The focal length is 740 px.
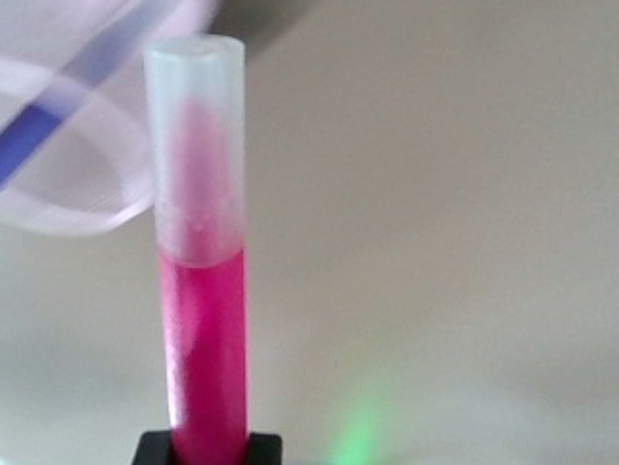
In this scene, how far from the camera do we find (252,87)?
1.125 feet

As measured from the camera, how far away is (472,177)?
36.8 centimetres

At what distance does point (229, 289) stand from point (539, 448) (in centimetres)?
58.2

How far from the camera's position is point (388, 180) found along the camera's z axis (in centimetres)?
38.3

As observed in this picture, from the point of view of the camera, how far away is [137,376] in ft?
2.35

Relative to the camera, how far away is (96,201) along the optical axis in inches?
11.25

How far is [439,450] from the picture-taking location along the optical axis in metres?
0.70

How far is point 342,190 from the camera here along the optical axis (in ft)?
1.30

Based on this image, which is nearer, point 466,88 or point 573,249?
point 466,88

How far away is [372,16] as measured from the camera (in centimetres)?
29.5

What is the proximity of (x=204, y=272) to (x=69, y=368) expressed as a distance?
66.9 cm

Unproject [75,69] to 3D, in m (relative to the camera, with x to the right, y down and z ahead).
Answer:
(-0.075, -0.052, 0.231)

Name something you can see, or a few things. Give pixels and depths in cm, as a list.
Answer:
- purple pen (29, 131): 24.3 cm
- pink pen (192, 322): 13.3 cm
- holder (58, 90): 22.7 cm

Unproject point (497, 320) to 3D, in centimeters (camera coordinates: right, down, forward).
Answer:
(11.8, 5.5, 47.8)

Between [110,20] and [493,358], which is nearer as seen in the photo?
[110,20]

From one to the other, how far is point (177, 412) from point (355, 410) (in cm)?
53.9

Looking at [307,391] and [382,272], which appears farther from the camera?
[307,391]

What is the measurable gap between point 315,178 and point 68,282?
0.27m
